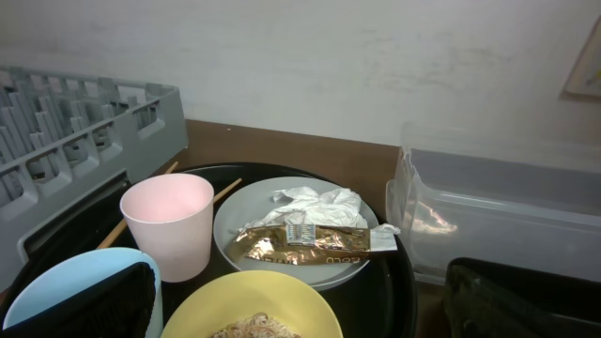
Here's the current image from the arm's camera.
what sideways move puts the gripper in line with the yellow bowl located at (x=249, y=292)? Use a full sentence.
The left/right displacement of the yellow bowl relative to the tool tip is 41 millimetres to the left.
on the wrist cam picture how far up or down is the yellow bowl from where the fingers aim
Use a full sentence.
The gripper's vertical error to the yellow bowl, expressed in its own frame, is 127 millimetres down.
